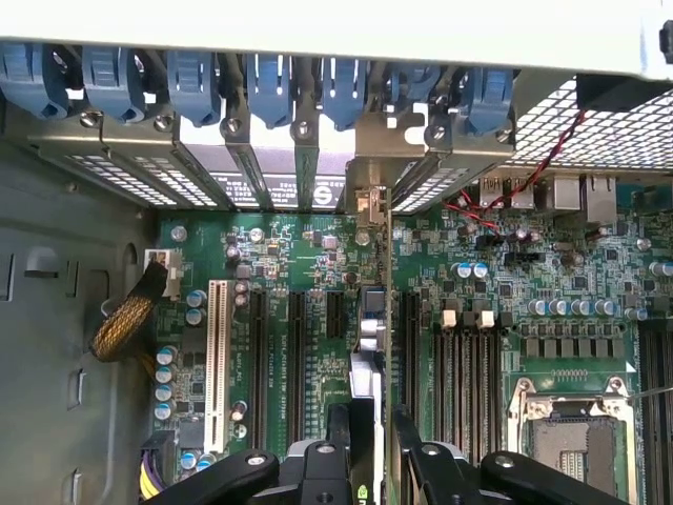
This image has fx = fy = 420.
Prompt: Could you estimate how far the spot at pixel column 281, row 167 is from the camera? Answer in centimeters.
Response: ~14.9 cm

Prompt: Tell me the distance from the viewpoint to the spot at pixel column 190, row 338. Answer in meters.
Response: ~0.218 m

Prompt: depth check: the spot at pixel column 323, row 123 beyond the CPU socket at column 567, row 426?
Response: No

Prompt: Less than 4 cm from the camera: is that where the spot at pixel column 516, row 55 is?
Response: No

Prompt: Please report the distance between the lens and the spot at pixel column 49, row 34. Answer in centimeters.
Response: ~7.6 cm

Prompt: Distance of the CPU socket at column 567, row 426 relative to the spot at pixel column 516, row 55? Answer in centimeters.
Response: ~22.3 cm

